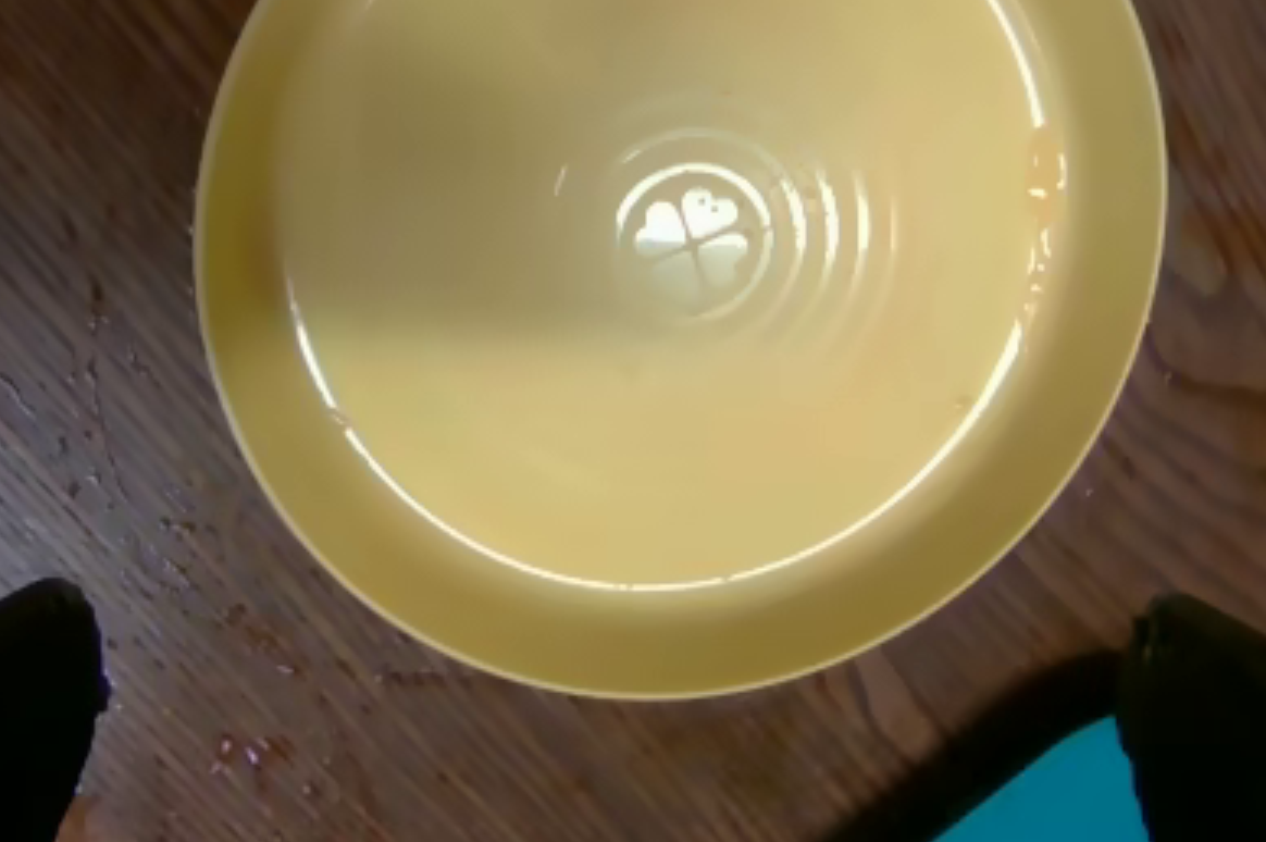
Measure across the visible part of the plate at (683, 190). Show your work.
True span ≈ 18.6 cm
Opposite edges: (197, 213), (1163, 213)
Apparent span = 1163 − 197 = 966 px
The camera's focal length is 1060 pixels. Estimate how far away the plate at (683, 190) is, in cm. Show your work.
Distance = focal length × true span / apparent span = 1060 × 18.6 / 966 = 20.4 cm
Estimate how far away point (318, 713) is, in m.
0.239
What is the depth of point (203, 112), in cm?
20.5
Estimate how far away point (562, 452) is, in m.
0.229
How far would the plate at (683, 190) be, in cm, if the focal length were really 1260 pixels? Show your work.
Distance = focal length × true span / apparent span = 1260 × 18.6 / 966 = 24.3 cm
